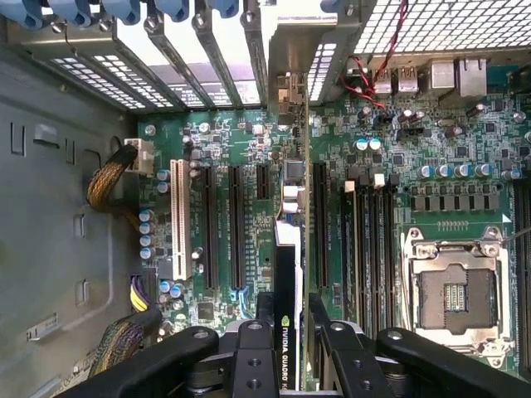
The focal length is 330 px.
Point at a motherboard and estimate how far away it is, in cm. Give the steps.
Location: (416, 186)
Endpoints: (143, 222), (512, 234)
Span in pixels = √((512 - 143)² + (234 - 222)²) = 369 px
True span ≈ 26.7 cm
Depth = focal length × true span / span in pixels = 330 × 26.7 / 369 = 23.9 cm
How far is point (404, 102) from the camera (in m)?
0.23
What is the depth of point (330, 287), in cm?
23.9
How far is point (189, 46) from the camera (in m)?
0.15
